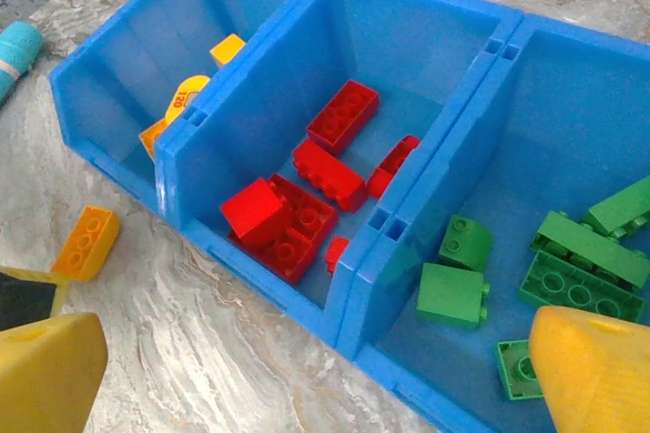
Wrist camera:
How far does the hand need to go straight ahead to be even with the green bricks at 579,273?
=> 15.0 cm
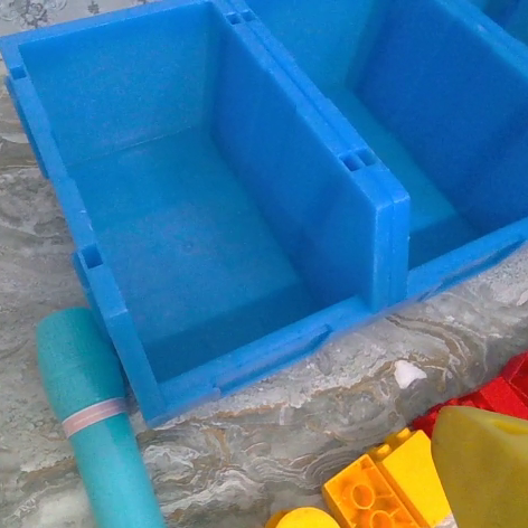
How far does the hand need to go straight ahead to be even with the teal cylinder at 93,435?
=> 10.2 cm
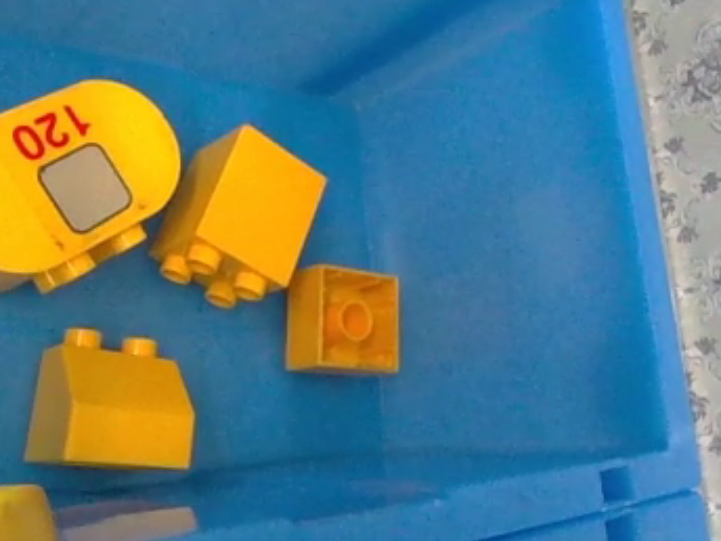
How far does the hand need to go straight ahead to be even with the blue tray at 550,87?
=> 16.6 cm
